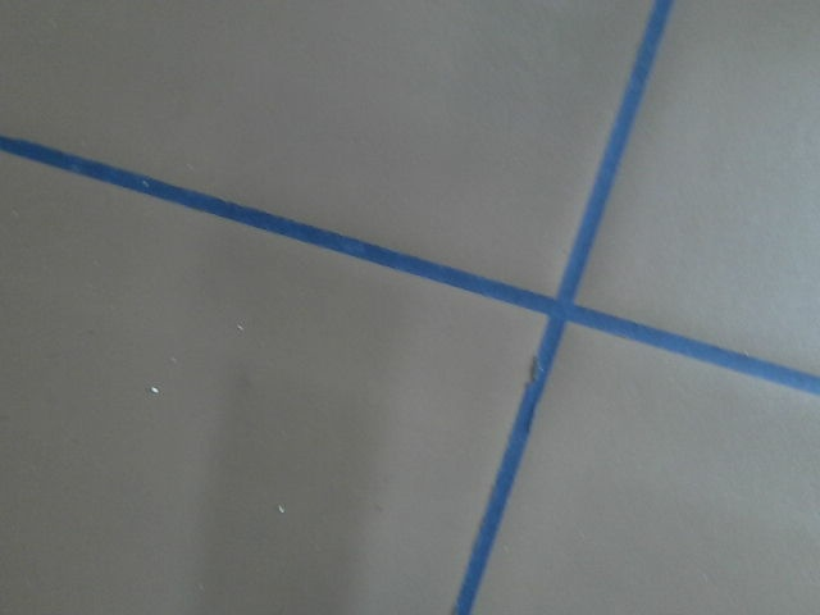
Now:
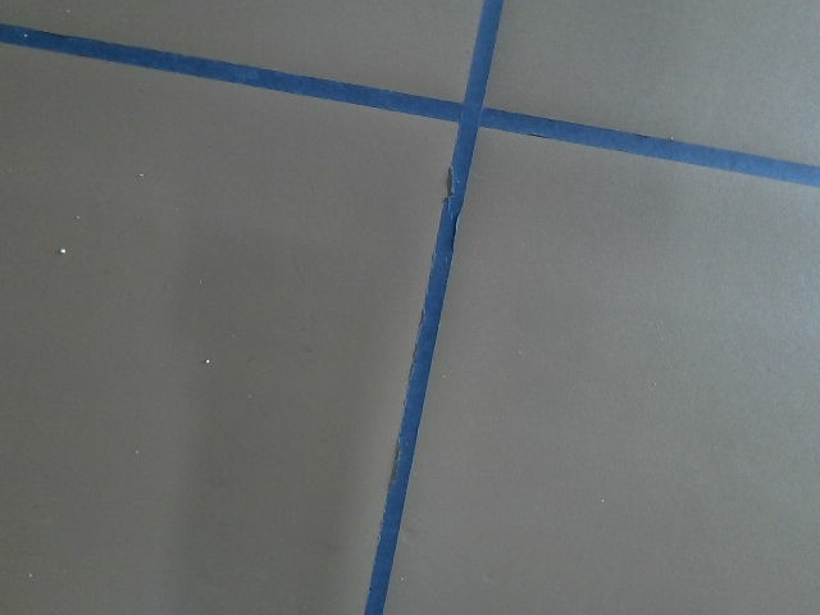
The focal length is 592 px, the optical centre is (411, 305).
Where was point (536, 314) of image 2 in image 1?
[600, 502]
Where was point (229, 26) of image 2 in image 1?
[342, 199]
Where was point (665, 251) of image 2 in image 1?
[728, 457]
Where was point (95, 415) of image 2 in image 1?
[169, 547]
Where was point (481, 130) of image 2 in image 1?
[568, 324]
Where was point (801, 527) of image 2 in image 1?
out of view
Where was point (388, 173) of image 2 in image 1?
[476, 354]
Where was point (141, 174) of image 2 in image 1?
[241, 327]
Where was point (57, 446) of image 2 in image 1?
[129, 572]
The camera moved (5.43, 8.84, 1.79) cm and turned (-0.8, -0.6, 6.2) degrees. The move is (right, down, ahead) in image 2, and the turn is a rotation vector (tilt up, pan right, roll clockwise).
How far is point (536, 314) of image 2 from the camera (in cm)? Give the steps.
Same point in image 1: (600, 502)
Lens distortion: small
Corrected for the turn = (600, 502) rotated by (0.8, 0.6, -6.2) degrees = (626, 472)
Shift in y = 472 - 314 = 158 px
Pixels from centre = 472 - 305 = 167 px
Depth = (focal length * move down - pixels from centre * move ahead) / shift = (592 * 8.84 - 167 * 1.79) / 158 = (5233.28 - 298.93) / 158 = 4934.35 / 158 = 31.2 cm
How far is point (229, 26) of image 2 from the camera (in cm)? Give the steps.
Same point in image 1: (342, 199)
Lens distortion: small
Corrected for the turn = (342, 199) rotated by (0.8, 0.6, -6.2) degrees = (337, 198)
Shift in y = 198 - 26 = 172 px
Pixels from centre = 198 - 305 = -107 px
Depth = (focal length * move down - pixels from centre * move ahead) / shift = (592 * 8.84 - (-107) * 1.79) / 172 = (5233.28 - (-191.53)) / 172 = 5424.81 / 172 = 31.5 cm
